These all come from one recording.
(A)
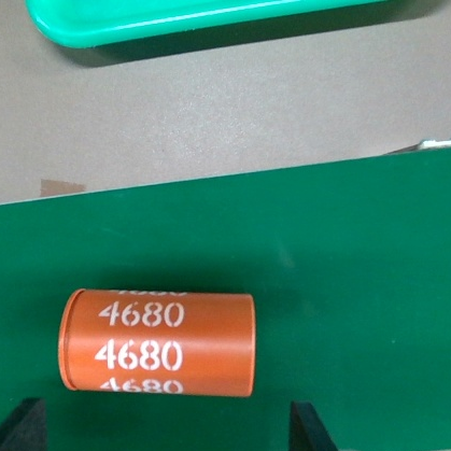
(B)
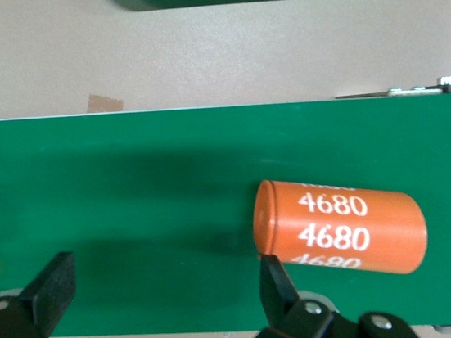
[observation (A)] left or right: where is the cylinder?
left
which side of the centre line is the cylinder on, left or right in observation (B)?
right
